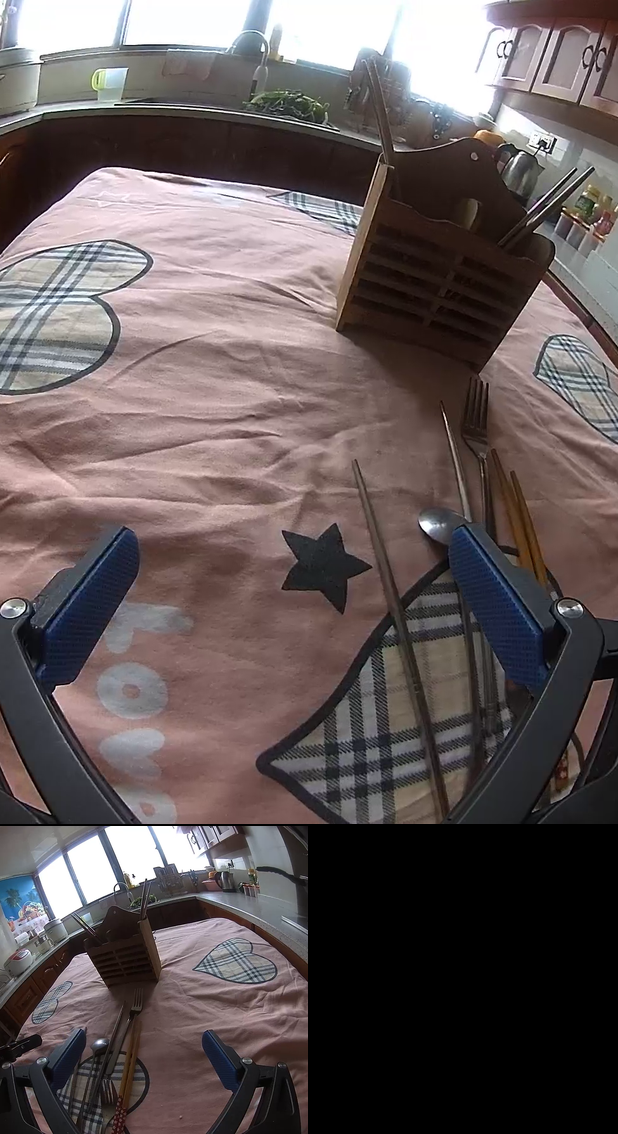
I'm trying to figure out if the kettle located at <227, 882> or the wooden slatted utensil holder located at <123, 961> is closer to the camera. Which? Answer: The wooden slatted utensil holder
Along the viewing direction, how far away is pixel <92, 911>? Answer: 175.7 cm
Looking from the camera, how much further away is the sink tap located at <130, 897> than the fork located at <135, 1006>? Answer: 126.5 cm
